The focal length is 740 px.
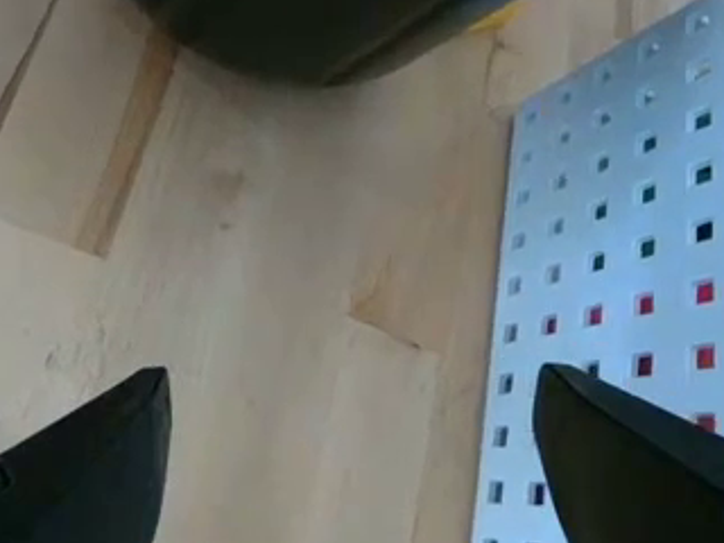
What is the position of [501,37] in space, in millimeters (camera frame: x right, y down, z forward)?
(64, -109, 348)

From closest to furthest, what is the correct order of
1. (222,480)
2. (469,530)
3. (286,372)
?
(222,480), (286,372), (469,530)

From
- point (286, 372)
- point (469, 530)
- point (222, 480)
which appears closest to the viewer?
point (222, 480)

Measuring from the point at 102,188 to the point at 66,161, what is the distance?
0.014 metres

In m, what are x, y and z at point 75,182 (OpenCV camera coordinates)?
(-0.090, -0.028, 0.223)

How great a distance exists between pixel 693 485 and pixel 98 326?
0.181 m

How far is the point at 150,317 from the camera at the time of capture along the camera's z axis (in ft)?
0.743

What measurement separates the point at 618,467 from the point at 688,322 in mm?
154

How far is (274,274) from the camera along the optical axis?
25.4 centimetres

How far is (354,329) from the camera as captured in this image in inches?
10.51

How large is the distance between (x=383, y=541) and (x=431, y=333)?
7.8 cm

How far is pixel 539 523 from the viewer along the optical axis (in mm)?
248

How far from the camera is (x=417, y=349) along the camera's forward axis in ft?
0.922

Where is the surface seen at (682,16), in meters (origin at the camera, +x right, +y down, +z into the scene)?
(0.113, -0.091, 0.271)

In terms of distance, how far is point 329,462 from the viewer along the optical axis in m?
0.250

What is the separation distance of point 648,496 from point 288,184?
0.659ft

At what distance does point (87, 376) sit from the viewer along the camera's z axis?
212mm

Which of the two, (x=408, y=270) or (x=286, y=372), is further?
(x=408, y=270)

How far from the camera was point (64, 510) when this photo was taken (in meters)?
0.065

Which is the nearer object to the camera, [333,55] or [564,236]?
[333,55]

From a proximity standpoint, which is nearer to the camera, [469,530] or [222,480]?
[222,480]

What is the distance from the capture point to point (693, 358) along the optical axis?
221mm

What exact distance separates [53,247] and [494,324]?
0.172m
